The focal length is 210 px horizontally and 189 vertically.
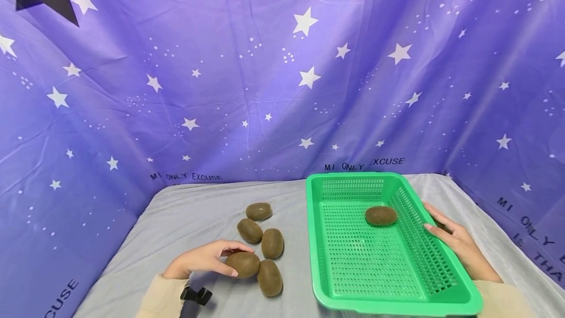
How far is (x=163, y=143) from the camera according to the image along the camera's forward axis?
64.1 cm

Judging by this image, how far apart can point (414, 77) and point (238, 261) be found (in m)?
0.605

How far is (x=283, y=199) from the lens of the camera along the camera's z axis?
2.158 ft

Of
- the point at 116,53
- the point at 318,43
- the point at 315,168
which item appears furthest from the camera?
the point at 315,168

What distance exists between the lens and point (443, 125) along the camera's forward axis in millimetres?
581

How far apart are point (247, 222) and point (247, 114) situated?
0.324 m

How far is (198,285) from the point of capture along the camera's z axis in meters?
0.471

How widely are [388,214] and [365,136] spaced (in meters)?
0.239

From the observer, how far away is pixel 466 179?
61.1 cm

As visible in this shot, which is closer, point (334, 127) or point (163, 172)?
point (334, 127)

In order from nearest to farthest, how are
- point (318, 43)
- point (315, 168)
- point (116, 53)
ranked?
point (318, 43), point (116, 53), point (315, 168)

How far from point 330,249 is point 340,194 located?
181 mm

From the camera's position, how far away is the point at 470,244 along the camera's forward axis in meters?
0.381

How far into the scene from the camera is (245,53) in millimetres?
463

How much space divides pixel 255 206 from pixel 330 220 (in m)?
0.217

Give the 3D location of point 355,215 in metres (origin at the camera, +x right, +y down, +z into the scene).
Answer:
(0.213, 0.177, 0.581)

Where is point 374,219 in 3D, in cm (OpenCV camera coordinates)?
(24.4, 17.3, 53.2)

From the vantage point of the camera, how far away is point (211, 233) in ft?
1.913

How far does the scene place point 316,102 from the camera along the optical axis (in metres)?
0.506

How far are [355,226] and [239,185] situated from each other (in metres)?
0.396

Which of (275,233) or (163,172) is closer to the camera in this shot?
(275,233)

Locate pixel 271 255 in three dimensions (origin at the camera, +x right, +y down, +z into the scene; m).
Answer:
(-0.021, 0.255, 0.490)
